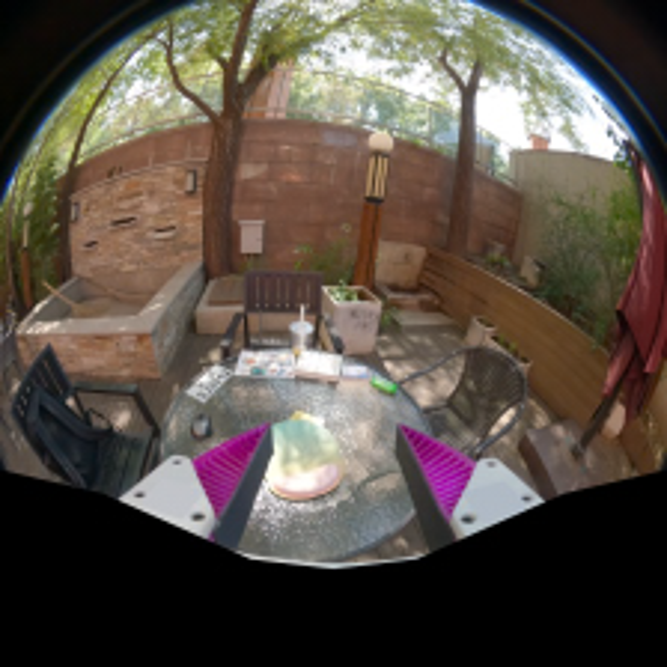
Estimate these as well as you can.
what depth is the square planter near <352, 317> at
Roughly 7.1 feet from the viewpoint.
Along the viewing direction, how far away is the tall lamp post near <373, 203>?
7.5 feet, roughly.
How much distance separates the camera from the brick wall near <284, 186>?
Close to 10.2 feet.
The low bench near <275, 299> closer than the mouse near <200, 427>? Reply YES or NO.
NO
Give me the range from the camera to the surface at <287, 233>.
About 11.3 feet.
